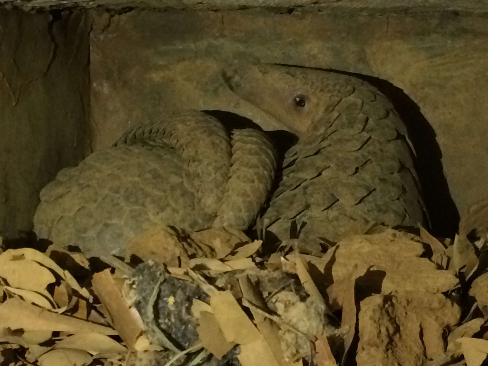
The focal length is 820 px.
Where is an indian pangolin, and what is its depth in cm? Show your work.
Pixel: (159, 185)
Opposite edges: (34, 218), (274, 153)
Size in pixels = √((274 − 34)² + (218 − 153)²) = 249 px
Physical size ≈ 32.0 cm
Depth = focal length × physical size / size in pixels = 820 × 32.0 / 249 = 105.4 cm
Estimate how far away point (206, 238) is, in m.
0.960
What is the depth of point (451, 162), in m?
1.234
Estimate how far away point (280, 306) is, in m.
0.825
